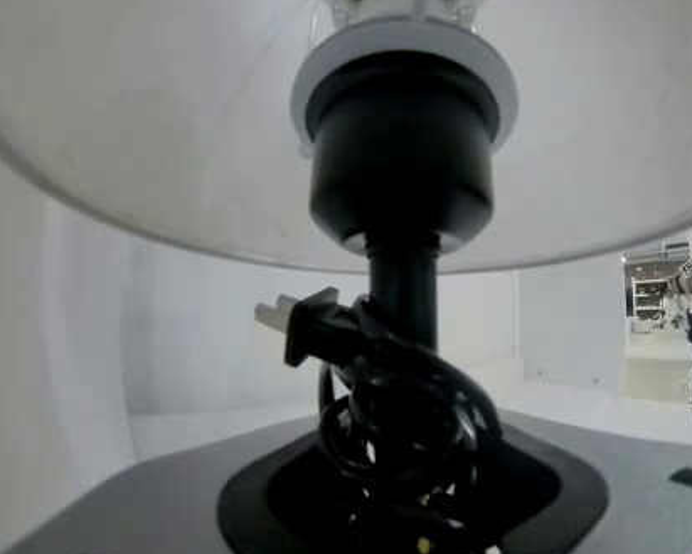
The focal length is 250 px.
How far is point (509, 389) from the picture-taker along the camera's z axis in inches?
16.19

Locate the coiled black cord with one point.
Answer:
(401, 448)

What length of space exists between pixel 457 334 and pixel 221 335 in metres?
0.355

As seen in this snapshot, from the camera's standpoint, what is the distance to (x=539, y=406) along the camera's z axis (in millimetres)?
309

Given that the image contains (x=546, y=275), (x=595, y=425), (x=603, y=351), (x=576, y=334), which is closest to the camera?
(x=595, y=425)

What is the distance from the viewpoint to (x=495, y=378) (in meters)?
0.417

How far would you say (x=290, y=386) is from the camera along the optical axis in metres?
0.291

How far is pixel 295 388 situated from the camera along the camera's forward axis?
0.962 ft

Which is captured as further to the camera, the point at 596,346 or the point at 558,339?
the point at 558,339

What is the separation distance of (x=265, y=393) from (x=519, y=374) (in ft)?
1.672

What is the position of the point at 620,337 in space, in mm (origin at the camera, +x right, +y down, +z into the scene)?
(499, 112, 288)

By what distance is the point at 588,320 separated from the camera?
349 mm

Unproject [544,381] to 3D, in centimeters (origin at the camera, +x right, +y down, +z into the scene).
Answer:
(42.4, 23.4, 41.7)

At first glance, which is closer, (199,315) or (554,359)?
(199,315)

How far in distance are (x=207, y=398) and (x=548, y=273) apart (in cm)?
62.6

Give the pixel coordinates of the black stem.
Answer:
[401,271]

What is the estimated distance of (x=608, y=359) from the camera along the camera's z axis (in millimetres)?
302

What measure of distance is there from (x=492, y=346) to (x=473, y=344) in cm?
6.1

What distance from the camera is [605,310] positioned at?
1.048 ft
